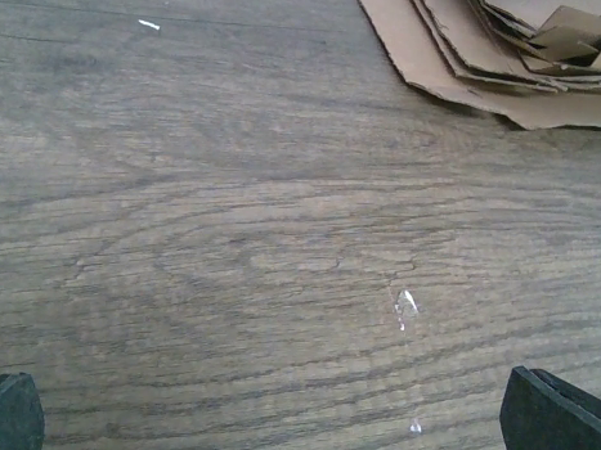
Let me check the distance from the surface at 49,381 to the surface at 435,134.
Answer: approx. 27.5 cm
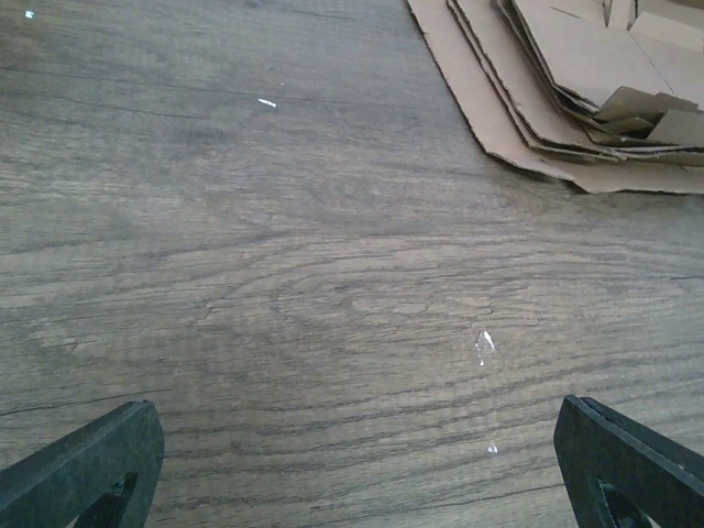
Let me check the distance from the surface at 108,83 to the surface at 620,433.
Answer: approx. 34.9 cm
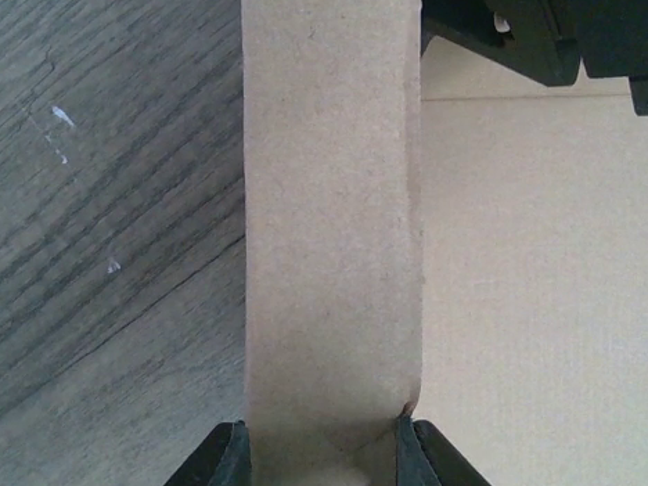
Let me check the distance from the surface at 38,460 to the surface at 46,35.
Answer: approx. 17.1 cm
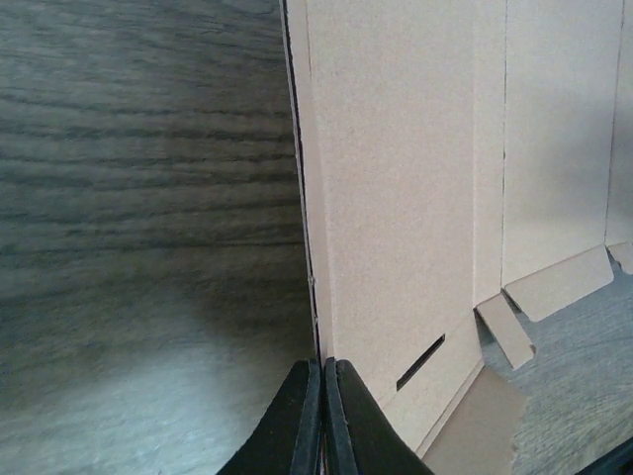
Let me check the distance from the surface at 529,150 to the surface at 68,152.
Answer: approx. 23.5 cm
